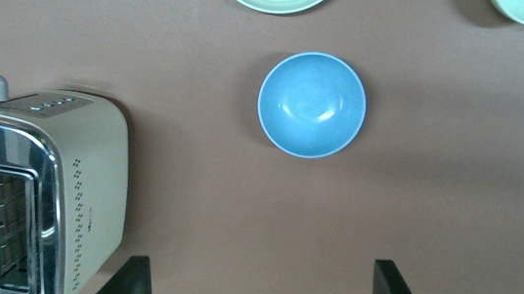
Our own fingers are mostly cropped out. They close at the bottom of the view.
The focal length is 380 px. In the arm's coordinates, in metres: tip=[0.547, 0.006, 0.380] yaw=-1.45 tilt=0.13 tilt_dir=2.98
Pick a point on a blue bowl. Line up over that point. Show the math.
Blue bowl: at (313, 98)
Spot straight below the gripper: (288, 126)
Error right in the image ≈ 0.034 m
Error up in the image ≈ 0.036 m
Image right, in the arm's axes = (cos(yaw), sin(yaw)) = (cos(-1.45), sin(-1.45)) = (0.121, -0.993)
Image up, in the arm's axes = (-sin(yaw), cos(yaw)) = (0.993, 0.121)
Move = error right × image right + error up × image up = 0.034 × (0.121, -0.993) + 0.036 × (0.993, 0.121) = (0.040, -0.029) m
Goal = tip + move = (0.547, 0.006) + (0.040, -0.029) = (0.587, -0.023) m
Distance to move = √(0.040² + (-0.029)²) = 0.049 m
Lined up before moving (within 0.02 m)? 0.049 ≥ 0.02, so no
